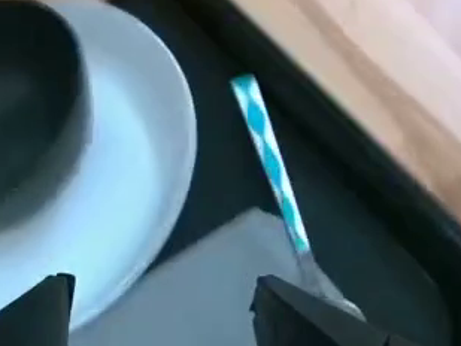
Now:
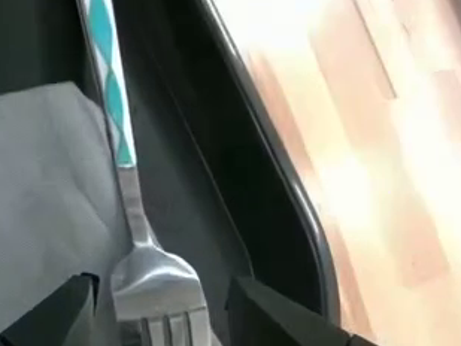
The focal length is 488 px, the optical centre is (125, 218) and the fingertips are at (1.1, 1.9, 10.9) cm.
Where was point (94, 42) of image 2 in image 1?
[270, 178]
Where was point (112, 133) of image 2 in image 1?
[289, 231]
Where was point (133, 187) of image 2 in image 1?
[309, 262]
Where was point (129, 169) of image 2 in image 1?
[304, 251]
